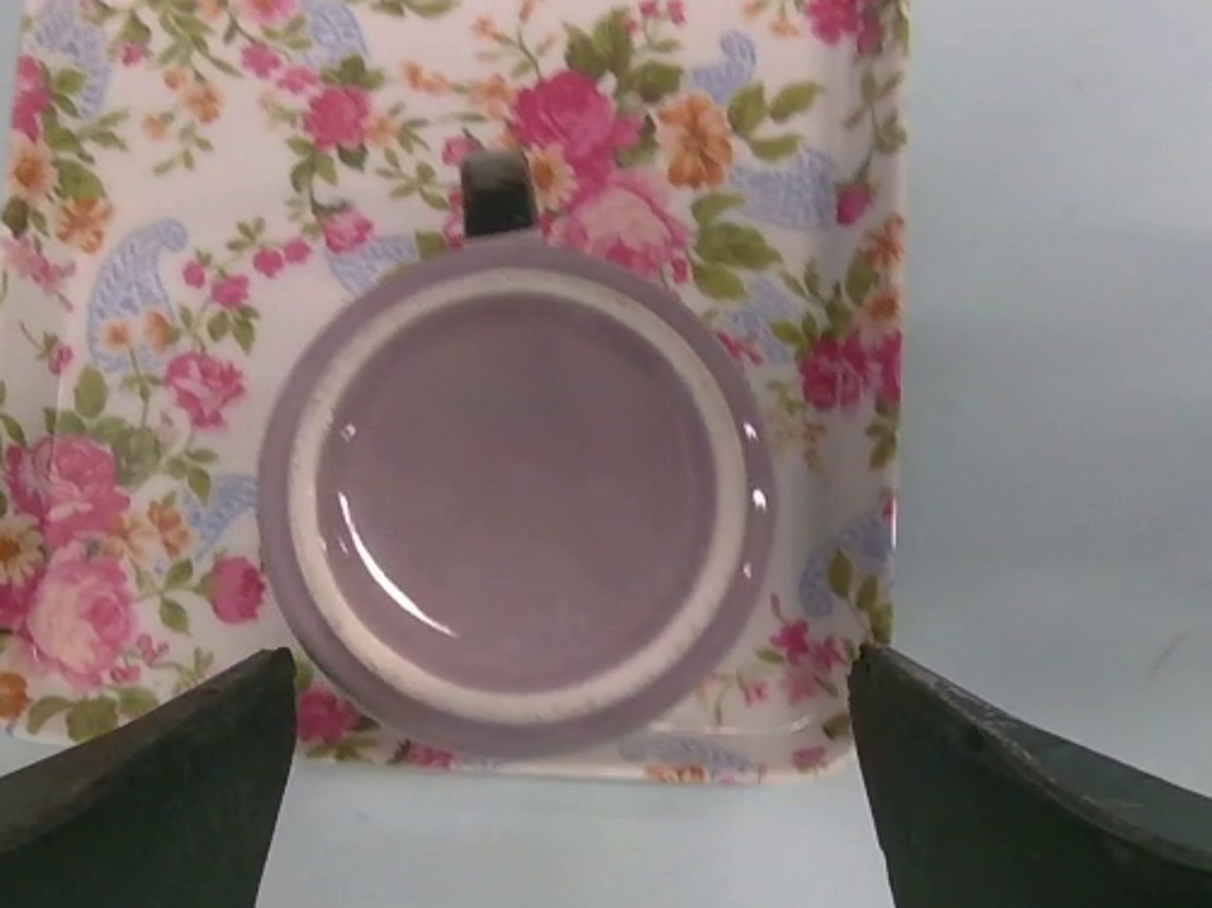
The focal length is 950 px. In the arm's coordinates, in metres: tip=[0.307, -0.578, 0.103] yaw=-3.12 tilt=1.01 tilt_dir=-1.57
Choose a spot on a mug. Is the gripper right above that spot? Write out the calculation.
Mug: pixel (517, 517)
Where the gripper would land: (573, 671)
Offset right in the image ≈ -0.008 m
Offset up in the image ≈ 0.024 m
Image right, in the arm's axes = (cos(yaw), sin(yaw)) = (cos(-3.12), sin(-3.12)) = (-1.000, -0.022)
Image up, in the arm's axes = (-sin(yaw), cos(yaw)) = (0.022, -1.000)
Move = offset right × image right + offset up × image up = -0.008 × (-1.000, -0.022) + 0.024 × (0.022, -1.000) = (0.009, -0.024) m
Target = tip + move = (0.307, -0.578) + (0.009, -0.024) = (0.316, -0.602) m
Length of the move = √(0.009² + (-0.024)²) = 0.026 m
Lined up (within 0.02 m)? 0.026 ≥ 0.02, so no
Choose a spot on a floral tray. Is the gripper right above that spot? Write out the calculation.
Floral tray: pixel (119, 336)
Where the gripper would land: (573, 671)
Offset right in the image ≈ -0.109 m
Offset up in the image ≈ 0.082 m
Image right, in the arm's axes = (cos(yaw), sin(yaw)) = (cos(-3.12), sin(-3.12)) = (-1.000, -0.022)
Image up, in the arm's axes = (-sin(yaw), cos(yaw)) = (0.022, -1.000)
Move = offset right × image right + offset up × image up = -0.109 × (-1.000, -0.022) + 0.082 × (0.022, -1.000) = (0.111, -0.080) m
Target = tip + move = (0.307, -0.578) + (0.111, -0.080) = (0.418, -0.658) m
Length of the move = √(0.111² + (-0.080)²) = 0.137 m
Lined up (within 0.02 m)? 0.137 ≥ 0.02, so no
